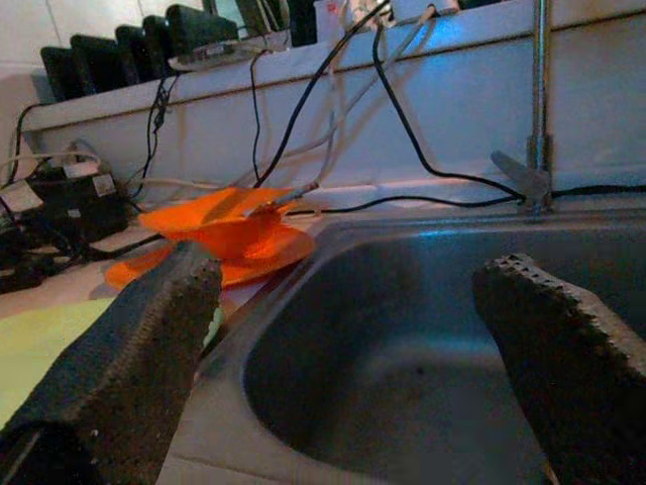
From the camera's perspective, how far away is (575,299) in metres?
0.071

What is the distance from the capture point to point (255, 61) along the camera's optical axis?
22.52 inches

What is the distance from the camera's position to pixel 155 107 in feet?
2.169

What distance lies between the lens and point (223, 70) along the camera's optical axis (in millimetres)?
595

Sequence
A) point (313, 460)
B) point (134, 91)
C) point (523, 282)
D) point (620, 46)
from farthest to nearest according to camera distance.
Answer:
point (134, 91)
point (620, 46)
point (313, 460)
point (523, 282)

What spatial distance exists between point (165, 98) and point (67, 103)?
22.9cm

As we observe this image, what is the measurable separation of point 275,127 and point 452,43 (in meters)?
0.260

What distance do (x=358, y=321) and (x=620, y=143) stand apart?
36.3 centimetres

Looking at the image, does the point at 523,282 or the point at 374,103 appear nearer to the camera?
the point at 523,282

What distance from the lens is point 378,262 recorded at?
48.0 centimetres

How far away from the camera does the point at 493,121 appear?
0.487 m

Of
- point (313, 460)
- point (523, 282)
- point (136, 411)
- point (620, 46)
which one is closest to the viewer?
point (136, 411)

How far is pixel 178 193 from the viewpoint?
2.302 feet

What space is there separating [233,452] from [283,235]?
308 mm

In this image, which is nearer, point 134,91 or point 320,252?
point 320,252

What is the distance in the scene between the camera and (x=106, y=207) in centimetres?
70.0

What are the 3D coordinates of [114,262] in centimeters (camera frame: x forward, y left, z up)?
(55.4, 27.5, -4.1)

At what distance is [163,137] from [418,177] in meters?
0.426

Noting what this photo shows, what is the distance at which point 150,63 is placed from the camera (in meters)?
0.729

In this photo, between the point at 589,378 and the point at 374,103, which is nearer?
the point at 589,378

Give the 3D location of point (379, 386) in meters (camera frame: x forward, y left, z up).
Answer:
(0.468, -0.073, -0.179)

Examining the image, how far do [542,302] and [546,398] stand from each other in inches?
0.70

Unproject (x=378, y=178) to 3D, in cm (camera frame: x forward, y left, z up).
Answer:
(57.1, -8.6, 7.6)
